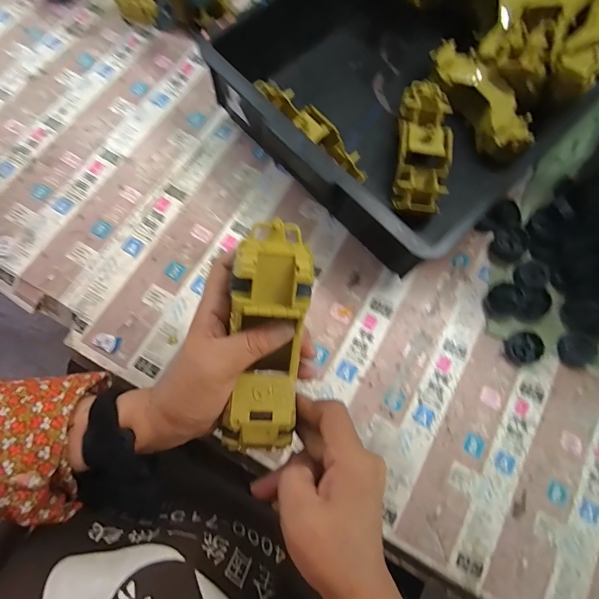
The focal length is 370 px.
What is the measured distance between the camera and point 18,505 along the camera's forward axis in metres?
0.248

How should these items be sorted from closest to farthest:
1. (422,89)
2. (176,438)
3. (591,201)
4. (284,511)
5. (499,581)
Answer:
(284,511), (176,438), (499,581), (591,201), (422,89)

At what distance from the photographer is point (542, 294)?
42.3 cm

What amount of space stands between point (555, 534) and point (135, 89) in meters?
0.717

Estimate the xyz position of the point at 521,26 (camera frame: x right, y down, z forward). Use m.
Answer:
(0.262, -0.323, 0.440)

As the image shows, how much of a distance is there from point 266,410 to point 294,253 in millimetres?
117

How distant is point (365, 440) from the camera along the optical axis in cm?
39.3

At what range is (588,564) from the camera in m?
0.360

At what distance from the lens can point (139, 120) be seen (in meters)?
0.490

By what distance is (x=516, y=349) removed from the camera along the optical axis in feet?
1.369

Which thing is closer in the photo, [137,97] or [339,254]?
[339,254]

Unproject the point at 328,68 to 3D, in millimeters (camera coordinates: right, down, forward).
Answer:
(41, -319, 514)

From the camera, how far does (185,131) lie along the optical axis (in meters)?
0.483

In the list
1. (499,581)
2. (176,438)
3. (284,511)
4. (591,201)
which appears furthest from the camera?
(591,201)

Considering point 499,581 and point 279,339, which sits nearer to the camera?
point 279,339

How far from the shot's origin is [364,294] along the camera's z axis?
439 mm

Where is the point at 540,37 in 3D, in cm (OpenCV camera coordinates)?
(27.1, -29.5, 41.9)

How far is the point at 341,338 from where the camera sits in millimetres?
421

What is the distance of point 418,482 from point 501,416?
0.117 meters

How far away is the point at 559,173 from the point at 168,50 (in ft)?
1.834

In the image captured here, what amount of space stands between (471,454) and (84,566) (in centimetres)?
35.2

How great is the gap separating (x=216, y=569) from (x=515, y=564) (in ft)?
0.936

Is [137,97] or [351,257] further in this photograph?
[137,97]
